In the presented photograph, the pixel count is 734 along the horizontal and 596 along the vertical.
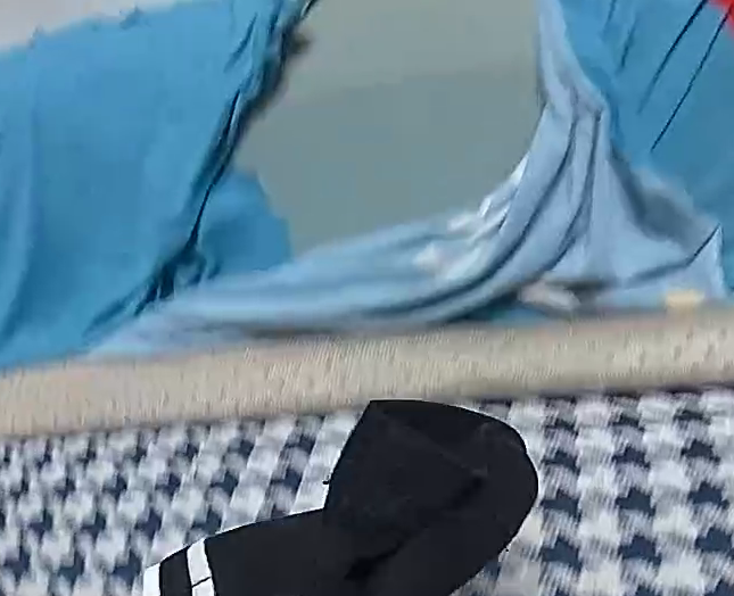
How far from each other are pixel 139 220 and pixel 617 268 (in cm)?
20.9

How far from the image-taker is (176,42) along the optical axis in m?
0.37

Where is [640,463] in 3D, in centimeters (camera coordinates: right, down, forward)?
(9.5, 5.5, 28.0)

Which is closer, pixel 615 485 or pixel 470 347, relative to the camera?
pixel 615 485

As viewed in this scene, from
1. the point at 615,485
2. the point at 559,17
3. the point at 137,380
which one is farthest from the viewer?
the point at 137,380

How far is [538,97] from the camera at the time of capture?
34.1 centimetres

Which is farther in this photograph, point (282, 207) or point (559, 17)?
point (282, 207)

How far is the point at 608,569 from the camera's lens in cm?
24.2

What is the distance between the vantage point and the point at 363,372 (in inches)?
13.49

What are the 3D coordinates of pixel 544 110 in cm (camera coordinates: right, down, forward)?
(7.2, -7.7, 33.7)

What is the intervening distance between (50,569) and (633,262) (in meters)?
0.26

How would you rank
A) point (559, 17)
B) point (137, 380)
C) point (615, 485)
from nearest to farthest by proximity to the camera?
point (615, 485) < point (559, 17) < point (137, 380)

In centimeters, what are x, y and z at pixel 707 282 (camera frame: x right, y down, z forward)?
(13.9, -0.9, 33.0)

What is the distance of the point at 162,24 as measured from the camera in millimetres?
377

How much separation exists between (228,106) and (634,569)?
0.24m

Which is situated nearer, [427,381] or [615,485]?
[615,485]

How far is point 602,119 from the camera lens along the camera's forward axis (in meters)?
0.32

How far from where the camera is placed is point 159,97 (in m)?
0.37

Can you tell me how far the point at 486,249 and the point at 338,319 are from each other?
6.7cm

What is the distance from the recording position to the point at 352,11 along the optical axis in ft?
1.17

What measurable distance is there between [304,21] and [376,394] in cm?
16.4

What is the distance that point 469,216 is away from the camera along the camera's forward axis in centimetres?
34.8

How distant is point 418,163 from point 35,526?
217mm
